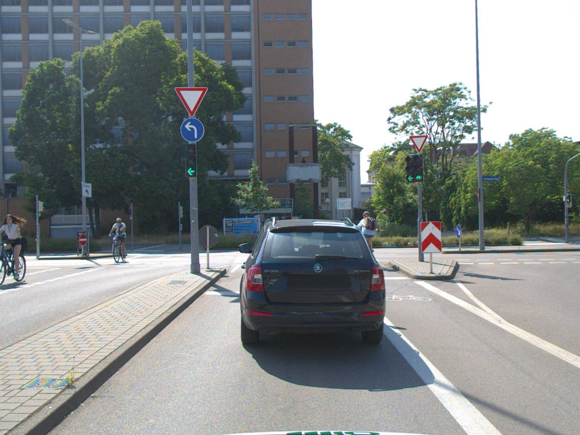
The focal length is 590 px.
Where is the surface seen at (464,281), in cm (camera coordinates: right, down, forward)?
(411, 144, 1370)

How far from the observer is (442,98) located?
2733 inches

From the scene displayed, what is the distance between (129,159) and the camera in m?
52.4

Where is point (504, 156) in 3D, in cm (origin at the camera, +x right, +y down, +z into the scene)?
(1654, -450, 4471)

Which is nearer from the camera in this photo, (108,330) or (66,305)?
(108,330)

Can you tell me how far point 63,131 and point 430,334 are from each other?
5007 cm

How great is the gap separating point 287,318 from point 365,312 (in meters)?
0.85

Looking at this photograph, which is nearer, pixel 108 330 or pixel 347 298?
pixel 347 298

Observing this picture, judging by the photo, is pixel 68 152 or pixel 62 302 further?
pixel 68 152

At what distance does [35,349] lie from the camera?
6.28 m

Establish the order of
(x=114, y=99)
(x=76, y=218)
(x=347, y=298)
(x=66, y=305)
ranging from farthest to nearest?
(x=76, y=218), (x=114, y=99), (x=66, y=305), (x=347, y=298)

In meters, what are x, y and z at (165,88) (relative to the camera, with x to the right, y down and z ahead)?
(-11.46, -11.30, 53.97)

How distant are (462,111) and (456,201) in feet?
48.3

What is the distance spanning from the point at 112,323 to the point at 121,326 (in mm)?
291

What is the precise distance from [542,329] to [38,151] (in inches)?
2027

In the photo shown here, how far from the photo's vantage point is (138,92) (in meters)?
51.8

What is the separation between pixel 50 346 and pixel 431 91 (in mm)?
67903

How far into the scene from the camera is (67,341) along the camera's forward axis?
263 inches

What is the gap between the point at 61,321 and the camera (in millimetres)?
7979

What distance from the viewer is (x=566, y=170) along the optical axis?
137ft

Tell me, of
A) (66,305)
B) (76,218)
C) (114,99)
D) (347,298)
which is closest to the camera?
(347,298)

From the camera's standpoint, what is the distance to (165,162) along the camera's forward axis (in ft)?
179

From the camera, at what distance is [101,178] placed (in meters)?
49.7
